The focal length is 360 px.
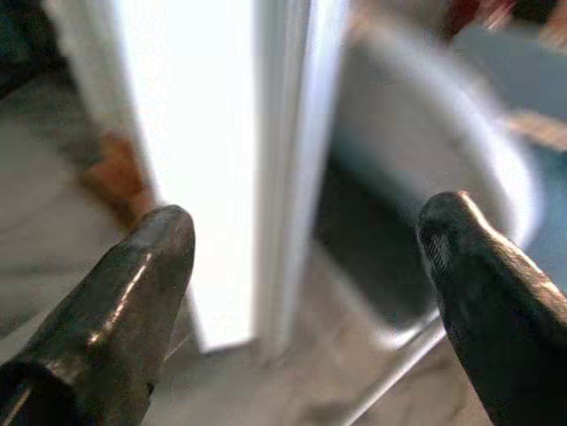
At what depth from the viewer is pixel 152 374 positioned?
7.6cm

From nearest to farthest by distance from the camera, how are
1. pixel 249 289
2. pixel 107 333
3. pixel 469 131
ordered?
pixel 107 333 < pixel 469 131 < pixel 249 289

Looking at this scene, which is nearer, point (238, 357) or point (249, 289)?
point (249, 289)

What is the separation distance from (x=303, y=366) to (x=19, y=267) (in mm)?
792

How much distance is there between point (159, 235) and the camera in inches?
3.10

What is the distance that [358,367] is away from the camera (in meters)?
0.830

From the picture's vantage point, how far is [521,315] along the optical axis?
62mm

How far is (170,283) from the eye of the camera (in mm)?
81

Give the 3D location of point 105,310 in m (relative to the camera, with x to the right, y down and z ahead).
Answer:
(-0.030, 0.017, 0.062)

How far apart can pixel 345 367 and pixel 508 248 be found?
843 mm

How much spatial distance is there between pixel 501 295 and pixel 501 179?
234mm

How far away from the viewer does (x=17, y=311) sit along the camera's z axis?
86.7 centimetres

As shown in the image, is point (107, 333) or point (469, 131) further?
point (469, 131)

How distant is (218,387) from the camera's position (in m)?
0.812

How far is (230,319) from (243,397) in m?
0.470

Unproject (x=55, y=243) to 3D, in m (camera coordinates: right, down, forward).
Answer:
(-0.650, 0.093, 1.021)

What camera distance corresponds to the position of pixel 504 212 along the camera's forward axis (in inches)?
11.00

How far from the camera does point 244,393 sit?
80.4cm

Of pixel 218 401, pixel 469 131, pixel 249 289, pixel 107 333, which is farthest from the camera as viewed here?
pixel 218 401

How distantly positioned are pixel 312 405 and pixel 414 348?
1.467ft

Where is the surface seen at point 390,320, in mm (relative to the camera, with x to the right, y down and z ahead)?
(136, 139, 452)
